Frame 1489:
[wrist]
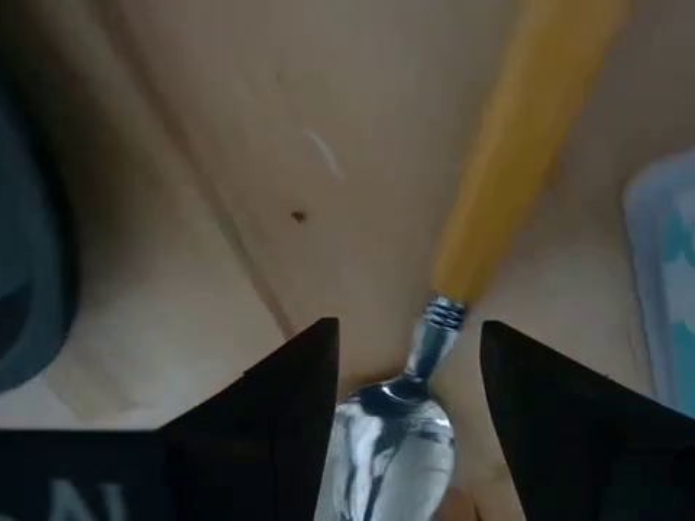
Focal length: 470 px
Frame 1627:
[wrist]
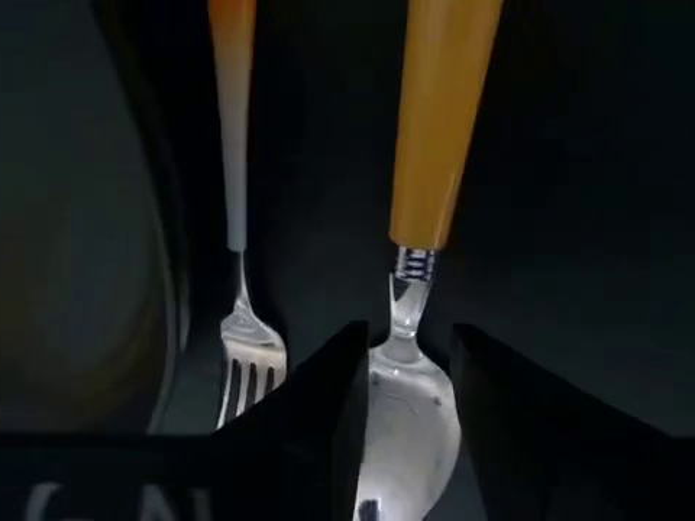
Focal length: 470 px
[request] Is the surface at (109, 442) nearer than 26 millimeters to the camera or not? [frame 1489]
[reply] No
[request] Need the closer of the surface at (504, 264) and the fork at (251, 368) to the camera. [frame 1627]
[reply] The surface at (504, 264)
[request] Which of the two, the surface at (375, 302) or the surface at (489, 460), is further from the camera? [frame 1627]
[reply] The surface at (375, 302)
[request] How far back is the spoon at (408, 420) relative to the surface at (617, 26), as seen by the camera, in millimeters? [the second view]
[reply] Approximately 48 millimeters
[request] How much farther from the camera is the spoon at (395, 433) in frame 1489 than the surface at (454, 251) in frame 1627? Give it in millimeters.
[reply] 26 millimeters
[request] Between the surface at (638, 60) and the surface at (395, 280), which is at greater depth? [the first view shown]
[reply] The surface at (395, 280)
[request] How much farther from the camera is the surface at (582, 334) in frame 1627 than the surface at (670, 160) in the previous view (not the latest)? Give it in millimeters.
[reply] 22 millimeters
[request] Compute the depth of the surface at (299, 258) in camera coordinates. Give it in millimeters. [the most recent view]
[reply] Approximately 127 millimeters
